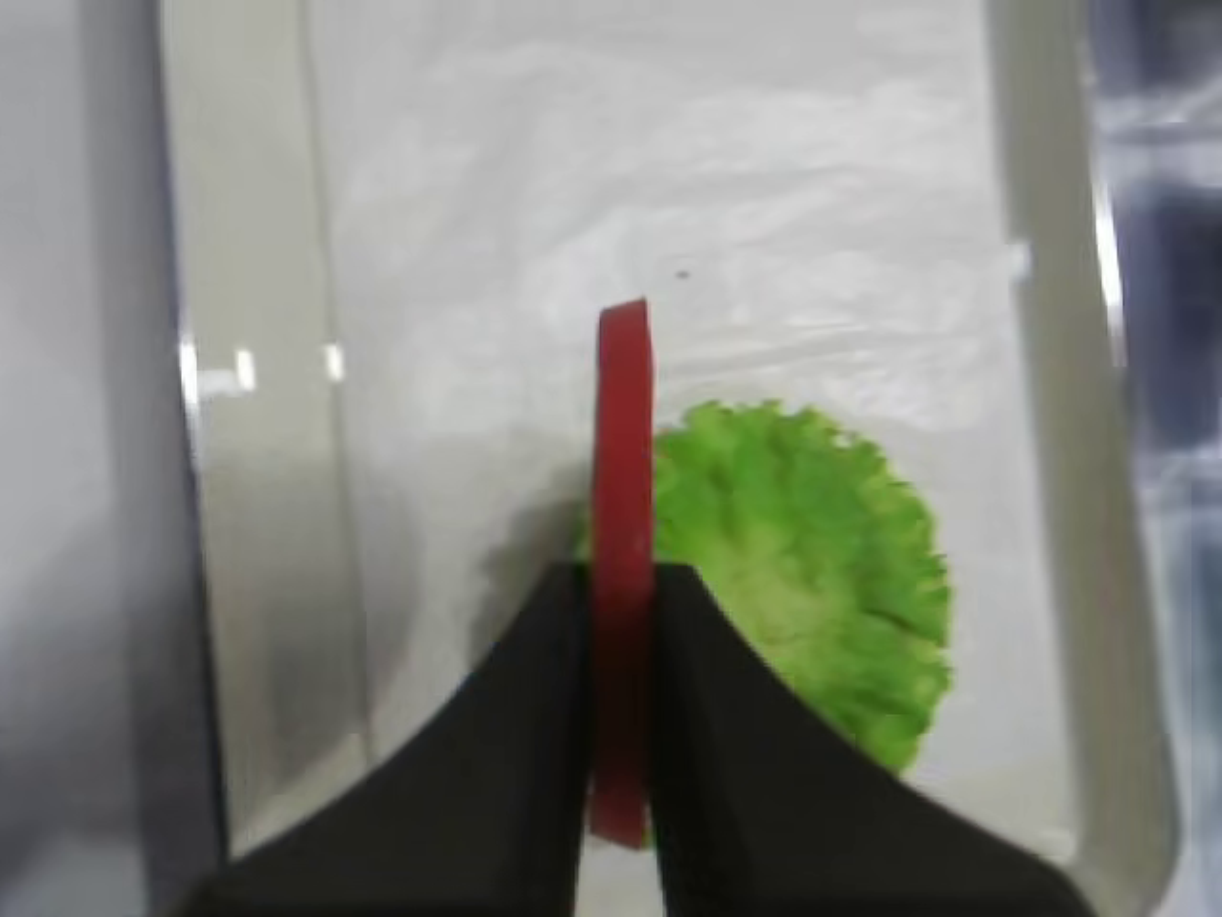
(1) Say the depth of the slice at <621, 480>. Use mm.
Solution: It's about 113 mm away.
(2) What length does the slice at <621, 480> have, in mm?
Solution: Roughly 69 mm.
(3) Estimate depth: the lettuce at <812, 562>. Use mm.
Solution: Maybe 248 mm.
